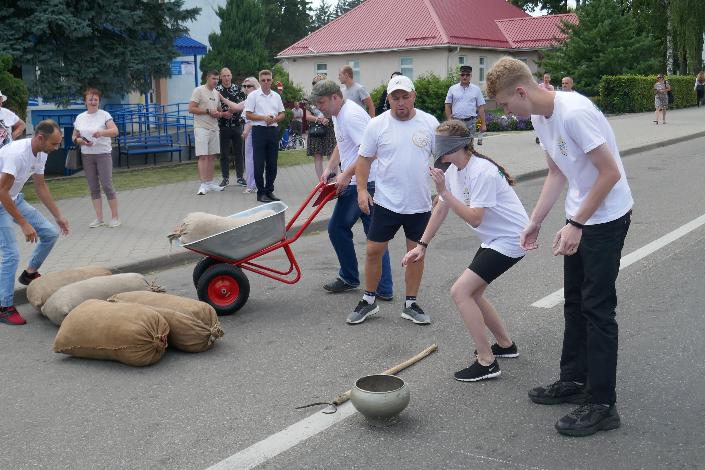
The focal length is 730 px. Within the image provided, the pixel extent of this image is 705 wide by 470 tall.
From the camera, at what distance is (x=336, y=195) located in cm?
648

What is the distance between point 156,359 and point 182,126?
46.4 ft

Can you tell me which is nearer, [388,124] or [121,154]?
[388,124]

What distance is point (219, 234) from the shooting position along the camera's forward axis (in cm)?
589

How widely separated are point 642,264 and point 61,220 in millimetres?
5612

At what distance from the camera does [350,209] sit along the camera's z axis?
21.9 feet

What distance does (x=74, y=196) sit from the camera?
12.7 metres

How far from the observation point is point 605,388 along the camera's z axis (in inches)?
157

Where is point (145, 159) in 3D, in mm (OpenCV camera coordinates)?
(-5059, -1849, 17623)

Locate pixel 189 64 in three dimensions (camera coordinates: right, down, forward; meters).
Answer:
(-7.78, -8.15, 34.38)

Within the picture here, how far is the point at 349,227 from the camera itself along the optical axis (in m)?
6.72

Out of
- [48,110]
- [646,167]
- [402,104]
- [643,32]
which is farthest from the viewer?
[643,32]

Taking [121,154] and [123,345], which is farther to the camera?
[121,154]

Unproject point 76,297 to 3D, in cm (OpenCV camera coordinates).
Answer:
(-216, 49, 564)

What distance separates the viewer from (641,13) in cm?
3843

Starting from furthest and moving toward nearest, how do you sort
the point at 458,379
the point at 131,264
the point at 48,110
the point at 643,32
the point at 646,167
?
the point at 643,32 > the point at 48,110 > the point at 646,167 > the point at 131,264 > the point at 458,379

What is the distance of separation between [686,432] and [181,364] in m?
3.12

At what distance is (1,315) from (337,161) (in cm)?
326

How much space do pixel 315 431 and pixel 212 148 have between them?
904 cm

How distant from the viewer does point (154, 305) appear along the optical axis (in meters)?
5.43

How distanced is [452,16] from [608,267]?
3811 centimetres

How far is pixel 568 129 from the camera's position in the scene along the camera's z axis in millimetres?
3719

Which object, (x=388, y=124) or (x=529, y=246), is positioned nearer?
(x=529, y=246)
